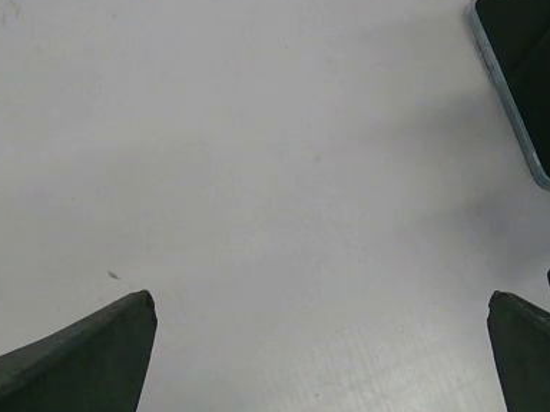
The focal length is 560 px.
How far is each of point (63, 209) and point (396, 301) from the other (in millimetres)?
193

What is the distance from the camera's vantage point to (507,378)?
12.8 centimetres

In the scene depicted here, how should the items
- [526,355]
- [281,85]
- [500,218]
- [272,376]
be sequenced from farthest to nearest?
[281,85]
[500,218]
[272,376]
[526,355]

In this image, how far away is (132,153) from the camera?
34.0cm

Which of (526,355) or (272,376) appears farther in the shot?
(272,376)

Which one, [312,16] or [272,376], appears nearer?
[272,376]

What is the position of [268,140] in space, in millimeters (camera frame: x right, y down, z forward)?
(-3, -39, 345)

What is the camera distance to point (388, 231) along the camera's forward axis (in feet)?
1.066

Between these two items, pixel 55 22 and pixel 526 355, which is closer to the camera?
pixel 526 355

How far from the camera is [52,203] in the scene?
0.326 meters

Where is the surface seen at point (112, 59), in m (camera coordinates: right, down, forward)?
(-0.100, -0.091, 0.364)

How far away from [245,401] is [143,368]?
157mm

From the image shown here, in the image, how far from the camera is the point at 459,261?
1.047 feet

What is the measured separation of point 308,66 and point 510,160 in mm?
142

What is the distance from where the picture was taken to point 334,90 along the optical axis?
1.184 feet

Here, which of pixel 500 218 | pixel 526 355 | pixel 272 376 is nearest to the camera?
pixel 526 355

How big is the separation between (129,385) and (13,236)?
216mm

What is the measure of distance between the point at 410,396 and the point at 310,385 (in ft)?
0.177

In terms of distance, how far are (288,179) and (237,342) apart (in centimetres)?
10.0

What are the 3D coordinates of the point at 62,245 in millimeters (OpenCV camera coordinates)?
(-115, 22, 317)

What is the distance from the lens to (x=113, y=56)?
36.5 centimetres

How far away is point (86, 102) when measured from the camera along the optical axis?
35.2 cm

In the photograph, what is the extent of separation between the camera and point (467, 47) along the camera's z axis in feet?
1.241
